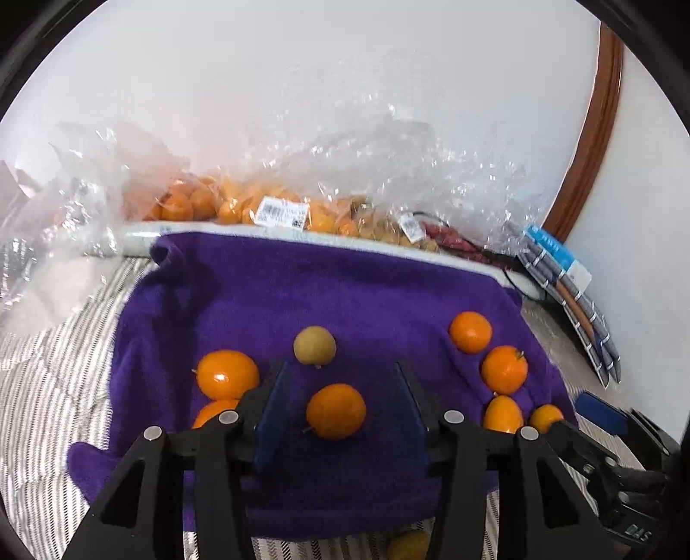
### Check the photo: how much farther is the spot at pixel (431,94) than the round orange mandarin near (335,412)?
[A] 32.2 centimetres [B] 22.9 centimetres [C] 16.3 centimetres
C

### Check the photo: how much farther is the spot at pixel (386,182) than the purple towel near (345,284)?
[A] 3.6 centimetres [B] 8.7 centimetres [C] 13.6 centimetres [D] 5.6 centimetres
B

### Check the photo: how much farther is the spot at pixel (334,221) than the small greenish fruit near (315,346)?
[A] 25.2 centimetres [B] 12.1 centimetres [C] 5.8 centimetres
B

